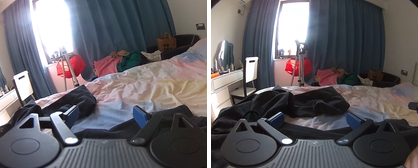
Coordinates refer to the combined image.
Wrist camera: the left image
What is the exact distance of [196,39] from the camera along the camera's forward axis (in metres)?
1.205

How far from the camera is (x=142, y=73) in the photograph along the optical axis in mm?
729

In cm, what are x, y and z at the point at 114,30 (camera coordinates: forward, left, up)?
(173.1, -18.4, 86.7)

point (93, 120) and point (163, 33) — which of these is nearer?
point (93, 120)

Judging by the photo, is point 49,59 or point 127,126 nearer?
point 127,126

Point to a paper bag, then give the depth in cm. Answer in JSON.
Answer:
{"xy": [166, 44], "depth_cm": 155.2}

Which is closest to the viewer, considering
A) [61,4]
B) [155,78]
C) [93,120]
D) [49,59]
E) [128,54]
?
[93,120]

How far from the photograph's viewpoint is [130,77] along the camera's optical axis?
2.404 feet

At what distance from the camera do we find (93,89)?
0.709 m

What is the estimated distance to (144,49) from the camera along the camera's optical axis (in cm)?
178.3

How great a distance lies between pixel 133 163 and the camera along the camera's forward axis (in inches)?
1.61

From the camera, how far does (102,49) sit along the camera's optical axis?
183.4 centimetres

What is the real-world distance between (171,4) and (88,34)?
5.352ft

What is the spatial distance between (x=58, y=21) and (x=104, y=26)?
87.1 centimetres

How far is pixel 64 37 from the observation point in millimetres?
1864

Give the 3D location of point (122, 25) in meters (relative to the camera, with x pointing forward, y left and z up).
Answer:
(1.696, -0.310, 0.953)

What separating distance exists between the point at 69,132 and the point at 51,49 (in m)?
2.264

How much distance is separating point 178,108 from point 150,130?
1.105 feet
